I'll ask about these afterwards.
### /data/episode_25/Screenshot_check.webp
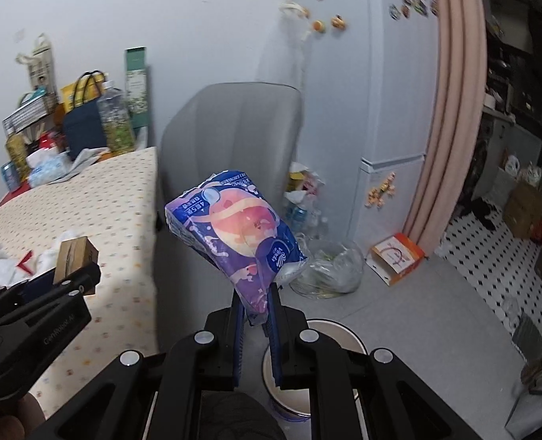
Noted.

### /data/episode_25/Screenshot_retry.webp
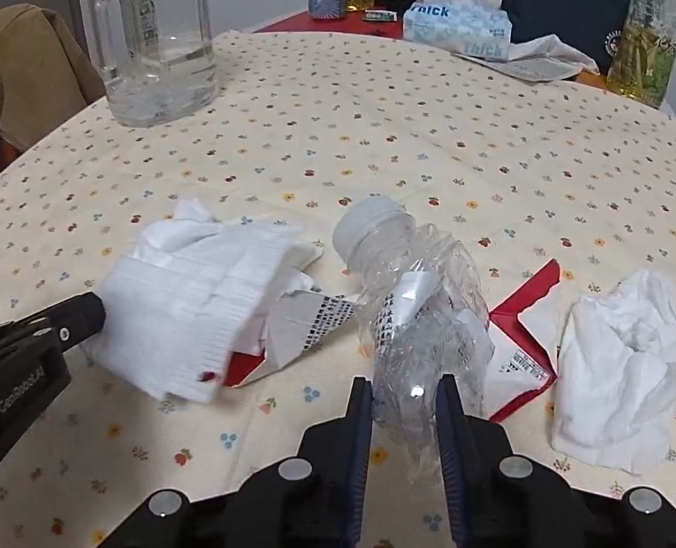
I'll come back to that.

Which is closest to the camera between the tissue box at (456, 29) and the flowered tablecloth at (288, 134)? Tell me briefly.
The flowered tablecloth, it seems.

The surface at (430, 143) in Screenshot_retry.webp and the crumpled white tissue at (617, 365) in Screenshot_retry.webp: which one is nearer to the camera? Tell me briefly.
It's the crumpled white tissue at (617, 365) in Screenshot_retry.webp.

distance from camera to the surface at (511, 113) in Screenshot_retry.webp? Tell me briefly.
Somewhere near 36.8 cm.

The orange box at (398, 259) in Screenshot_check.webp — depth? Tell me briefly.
That's 110.7 cm.

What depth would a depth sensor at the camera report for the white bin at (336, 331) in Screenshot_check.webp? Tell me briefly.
Maybe 53.5 cm.

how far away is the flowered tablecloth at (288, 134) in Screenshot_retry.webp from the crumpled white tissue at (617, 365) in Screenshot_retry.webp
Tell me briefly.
Roughly 28.6 cm in a straight line.

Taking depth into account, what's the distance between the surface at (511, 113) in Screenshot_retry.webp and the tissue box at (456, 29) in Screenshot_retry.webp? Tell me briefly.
It comes to 17.5 cm.

